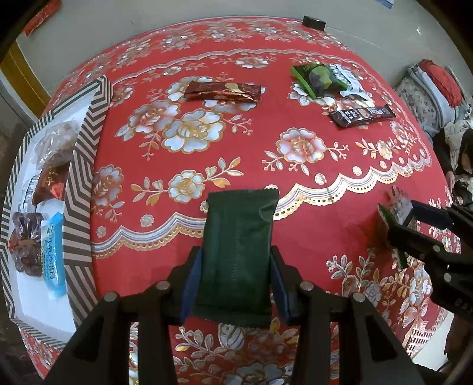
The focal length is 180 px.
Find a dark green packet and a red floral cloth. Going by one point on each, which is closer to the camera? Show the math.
Dark green packet: pixel (233, 289), depth ≈ 10.2 cm
Red floral cloth: pixel (166, 150), depth ≈ 15.5 cm
Compare the depths: 10.2 < 15.5
Closer to the camera: dark green packet
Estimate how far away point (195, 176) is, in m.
0.15
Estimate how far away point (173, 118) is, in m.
0.17
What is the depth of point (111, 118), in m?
0.17
